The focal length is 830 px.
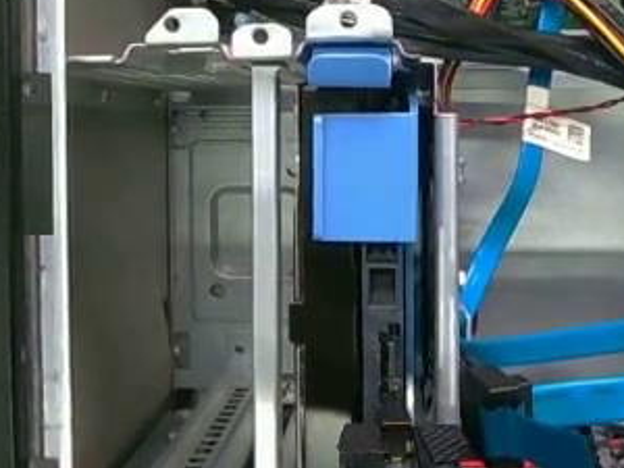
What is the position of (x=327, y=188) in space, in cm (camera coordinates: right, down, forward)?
(0.3, -0.9, 16.7)

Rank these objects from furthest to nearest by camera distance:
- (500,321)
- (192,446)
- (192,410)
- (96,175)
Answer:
(500,321) → (192,410) → (192,446) → (96,175)

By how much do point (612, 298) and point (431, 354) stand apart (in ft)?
0.55

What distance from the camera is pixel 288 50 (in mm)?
164

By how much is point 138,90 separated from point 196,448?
0.12 meters

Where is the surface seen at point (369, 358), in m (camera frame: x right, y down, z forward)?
(0.012, 0.026, 0.177)

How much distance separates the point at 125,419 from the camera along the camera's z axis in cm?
26.1

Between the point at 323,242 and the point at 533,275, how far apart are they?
174 mm

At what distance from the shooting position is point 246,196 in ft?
1.07

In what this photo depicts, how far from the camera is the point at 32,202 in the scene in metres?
0.16

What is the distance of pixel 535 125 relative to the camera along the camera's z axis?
0.25m

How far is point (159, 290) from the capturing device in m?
0.31

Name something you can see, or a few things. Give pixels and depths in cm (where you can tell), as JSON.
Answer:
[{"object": "disk", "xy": [362, 177], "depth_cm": 16.7}, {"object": "blue data cable", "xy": [602, 373]}]

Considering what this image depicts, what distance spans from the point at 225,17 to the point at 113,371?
0.13 m

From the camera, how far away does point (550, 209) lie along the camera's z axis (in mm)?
320

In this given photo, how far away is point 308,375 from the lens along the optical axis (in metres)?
0.18

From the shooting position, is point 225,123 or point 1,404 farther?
point 225,123

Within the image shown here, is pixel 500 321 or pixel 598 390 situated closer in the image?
pixel 598 390
